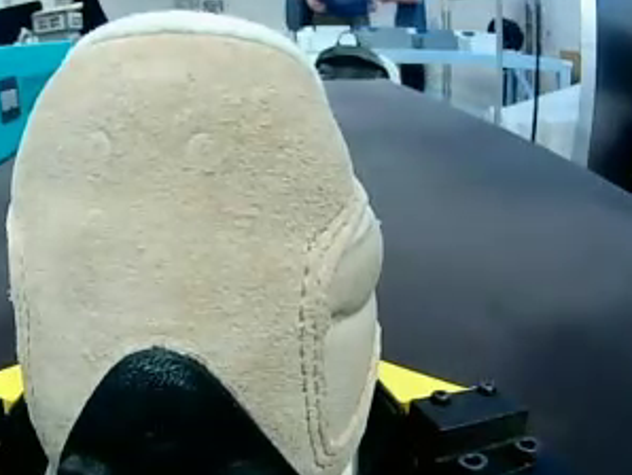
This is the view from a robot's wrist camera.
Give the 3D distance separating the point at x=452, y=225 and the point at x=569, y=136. around 181.3 centimetres
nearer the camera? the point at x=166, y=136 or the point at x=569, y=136 the point at x=166, y=136
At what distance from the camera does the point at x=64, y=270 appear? around 6.8 centimetres
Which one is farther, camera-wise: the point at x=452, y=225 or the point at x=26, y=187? the point at x=452, y=225
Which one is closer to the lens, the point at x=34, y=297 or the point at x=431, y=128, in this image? the point at x=34, y=297
